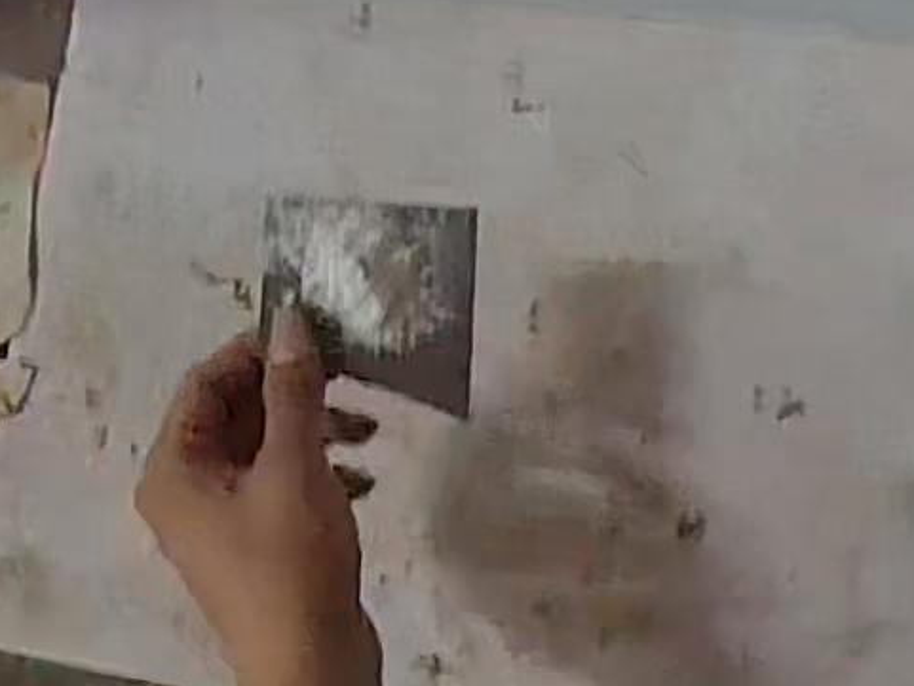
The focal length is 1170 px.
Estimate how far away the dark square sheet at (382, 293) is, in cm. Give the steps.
Opposite edges: (451, 206), (453, 417)
True size ≈ 7.4 cm
Size in the image = √((453 - 451)² + (417 - 206)²) = 211 px
Distance from the camera = focal length · true size / size in the image = 1170 · 7.4 / 211 = 41.0 cm
